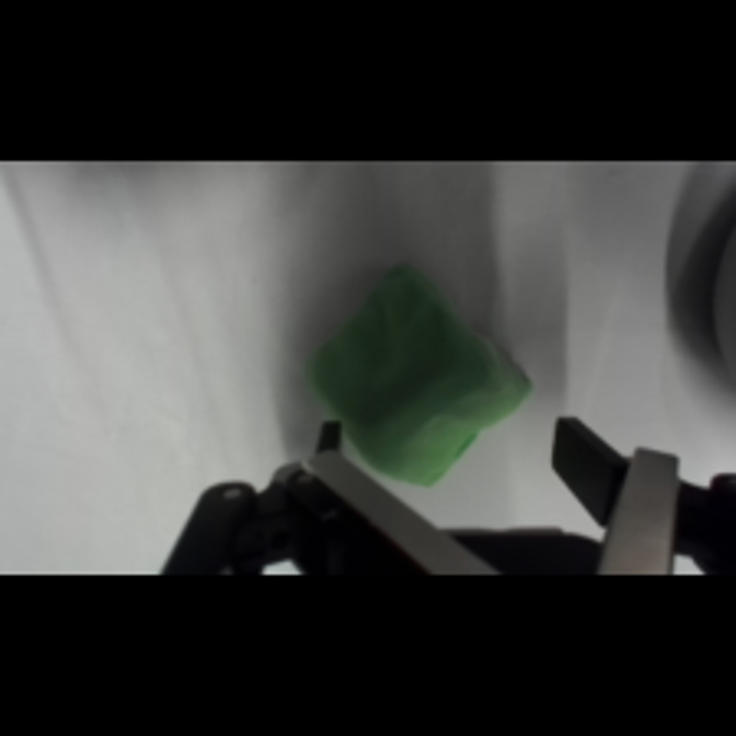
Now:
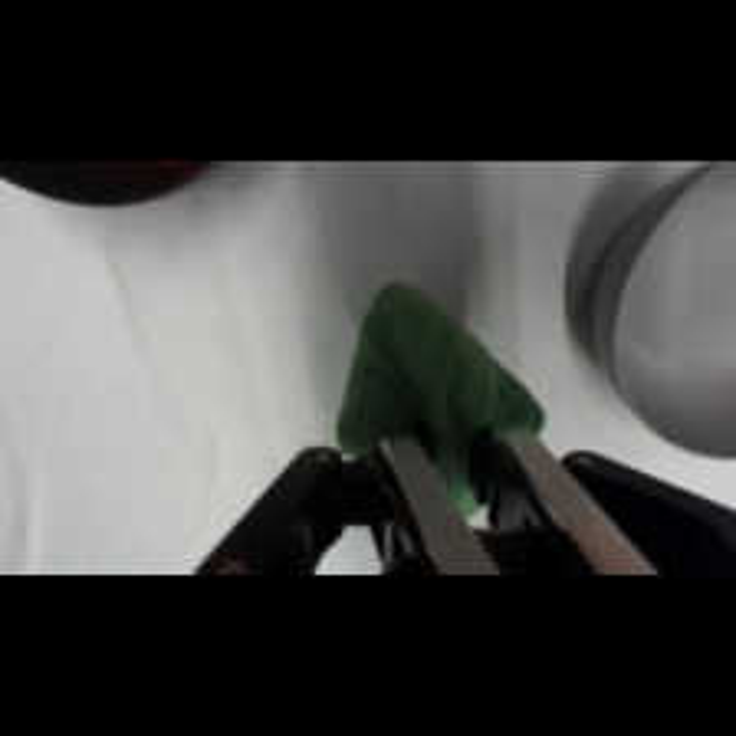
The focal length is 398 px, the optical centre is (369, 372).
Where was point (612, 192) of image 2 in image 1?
out of view
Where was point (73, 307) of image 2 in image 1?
[19, 290]
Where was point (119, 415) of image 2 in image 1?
[82, 434]
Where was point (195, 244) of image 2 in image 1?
[183, 204]
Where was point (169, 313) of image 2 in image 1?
[147, 298]
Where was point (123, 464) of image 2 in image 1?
[87, 498]
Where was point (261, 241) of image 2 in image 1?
[271, 200]
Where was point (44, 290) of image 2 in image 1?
out of view
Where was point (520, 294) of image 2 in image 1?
[611, 272]
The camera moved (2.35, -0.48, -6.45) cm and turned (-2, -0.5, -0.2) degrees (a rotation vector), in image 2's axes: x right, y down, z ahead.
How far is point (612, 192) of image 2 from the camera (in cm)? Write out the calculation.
Same point in image 1: out of view, so can't triangulate
Estimated depth ~ 23.9 cm
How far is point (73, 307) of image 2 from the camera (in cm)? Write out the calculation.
Same point in image 1: (19, 290)
Lens distortion: small
Without the rotation = (19, 290) rotated by (2, 0.5, 0.2) degrees = (23, 275)
Parallax in x = 23 - 73 = -50 px
Pixels from centre = 23 - 369 = -346 px
Depth = (focal length * move right - pixels from centre * move ahead) / parallax = (398 * 2.35 - (-346) * (-6.45)) / (-50) = (935.3 - 2231.7) / (-50) = -1296.4 / (-50) = 25.9 cm
